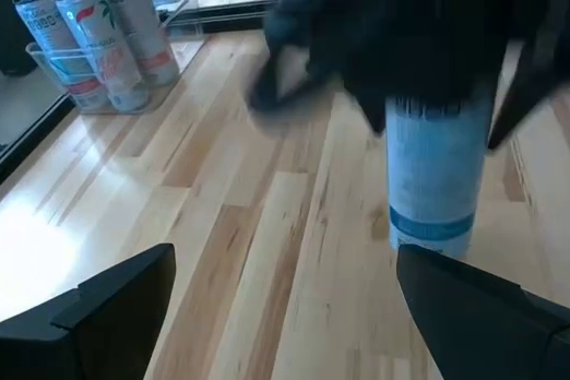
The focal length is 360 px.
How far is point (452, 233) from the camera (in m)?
0.234
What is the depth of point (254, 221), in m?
0.338
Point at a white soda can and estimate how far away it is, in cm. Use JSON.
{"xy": [97, 22], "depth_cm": 42.6}
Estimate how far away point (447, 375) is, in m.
0.085
